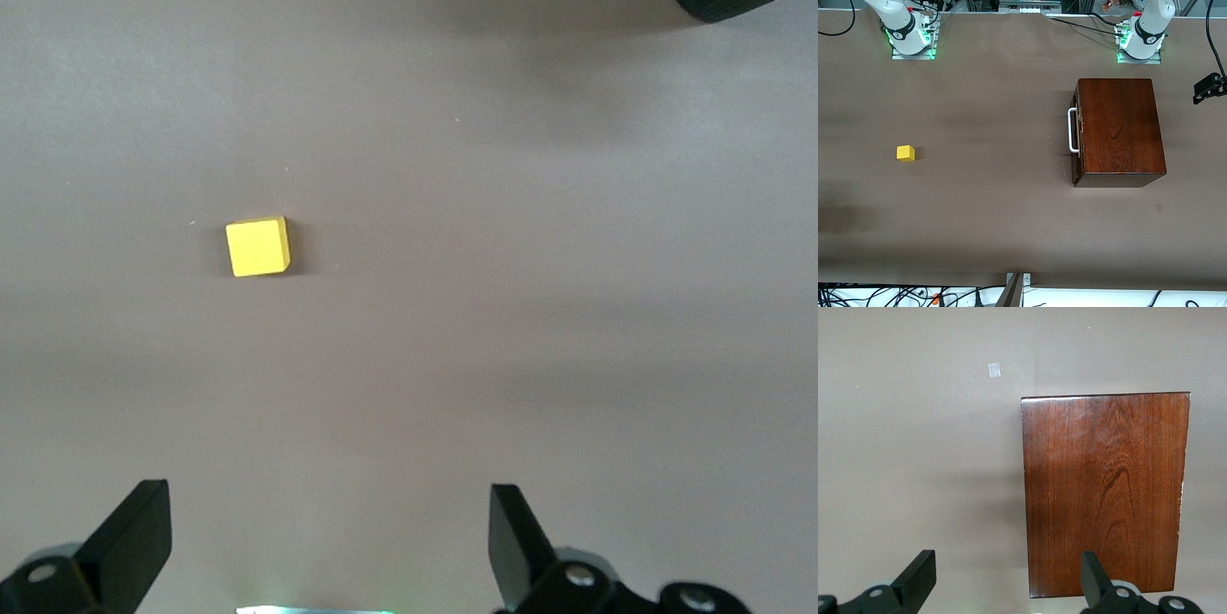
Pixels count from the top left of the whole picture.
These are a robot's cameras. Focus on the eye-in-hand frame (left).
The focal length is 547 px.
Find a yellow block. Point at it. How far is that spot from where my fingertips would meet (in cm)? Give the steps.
Where the fingertips would meet: at (334, 497), depth ≈ 16.4 cm
Yellow block: at (258, 248), depth ≈ 51.8 cm
Forward = object depth − fingertip depth = 51.8 − 16.4 = 35.4 cm
Right of the fingertips ≈ -9.6 cm
Down from the fingertips ≈ -10.8 cm
Distance = √(forward² + right² + down²) = √(35.4² + (-9.6)² + (-10.8)²) = 38.2 cm
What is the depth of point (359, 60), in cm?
51.8
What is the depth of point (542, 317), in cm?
57.5
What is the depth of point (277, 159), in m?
0.54
